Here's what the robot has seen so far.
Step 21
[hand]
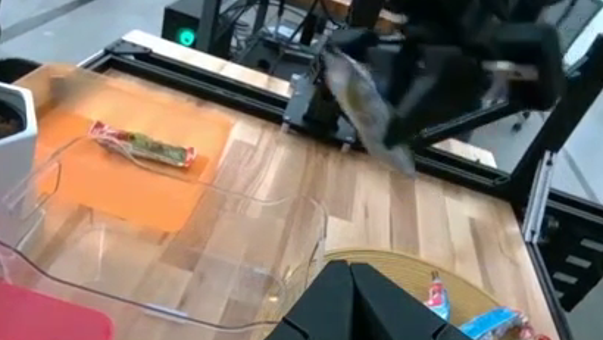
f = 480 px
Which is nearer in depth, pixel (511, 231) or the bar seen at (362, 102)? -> The bar seen at (362, 102) is closer to the camera.
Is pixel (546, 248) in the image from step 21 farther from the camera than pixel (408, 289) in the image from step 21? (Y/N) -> Y
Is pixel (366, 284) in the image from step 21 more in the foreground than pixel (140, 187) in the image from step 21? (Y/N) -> Y
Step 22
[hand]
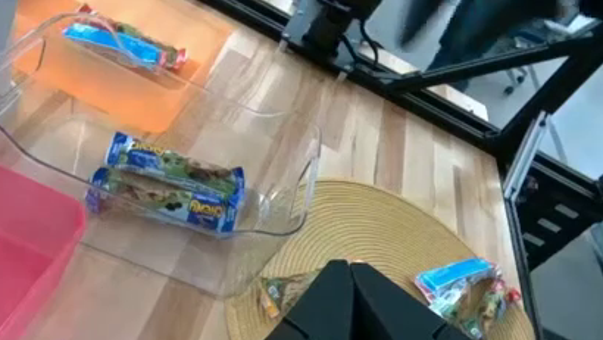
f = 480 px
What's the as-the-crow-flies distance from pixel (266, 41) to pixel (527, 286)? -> About 536 mm.
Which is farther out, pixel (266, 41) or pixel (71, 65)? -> The farther one is pixel (266, 41).
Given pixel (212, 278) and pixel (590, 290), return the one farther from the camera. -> Farther: pixel (590, 290)
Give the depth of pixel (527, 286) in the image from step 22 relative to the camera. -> Somewhere near 615 mm.
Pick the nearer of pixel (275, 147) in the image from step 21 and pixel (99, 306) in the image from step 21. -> The closer one is pixel (99, 306) in the image from step 21.
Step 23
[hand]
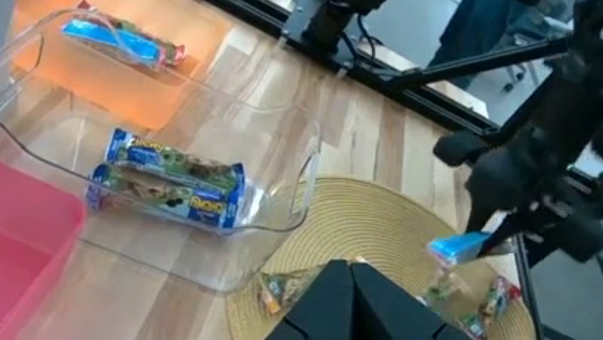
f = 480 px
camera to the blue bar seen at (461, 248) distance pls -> I'd say 495 mm.
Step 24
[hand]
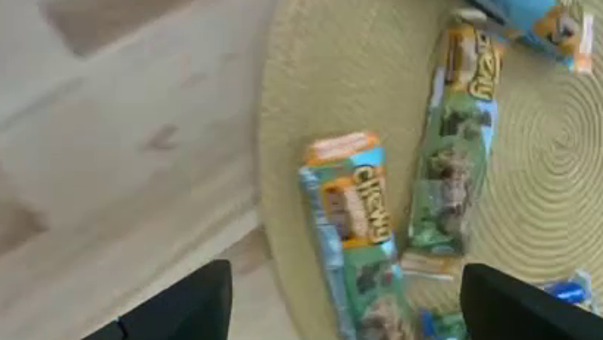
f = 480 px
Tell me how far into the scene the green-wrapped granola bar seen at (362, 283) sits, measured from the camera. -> 214 mm.
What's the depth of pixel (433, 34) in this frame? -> That's 250 mm.
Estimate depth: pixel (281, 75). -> 212 mm, roughly.
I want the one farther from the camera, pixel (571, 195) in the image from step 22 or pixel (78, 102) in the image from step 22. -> The more distant is pixel (571, 195) in the image from step 22.
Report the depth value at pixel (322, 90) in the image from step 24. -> I'd say 223 mm.
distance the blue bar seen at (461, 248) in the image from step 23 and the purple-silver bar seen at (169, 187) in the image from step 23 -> Roughly 302 mm.
